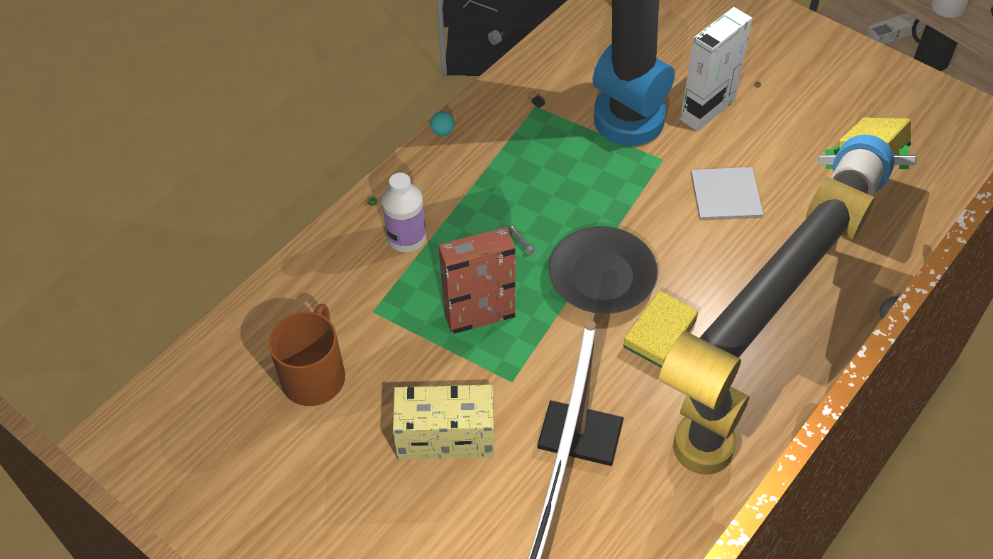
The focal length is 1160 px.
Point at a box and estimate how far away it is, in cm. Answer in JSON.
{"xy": [715, 68], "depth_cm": 178.2}
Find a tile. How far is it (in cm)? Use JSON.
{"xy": [726, 193], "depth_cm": 179.4}
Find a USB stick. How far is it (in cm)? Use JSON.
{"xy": [536, 100], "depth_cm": 191.2}
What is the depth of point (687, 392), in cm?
121.1
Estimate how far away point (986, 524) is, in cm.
219.1
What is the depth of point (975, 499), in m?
2.222
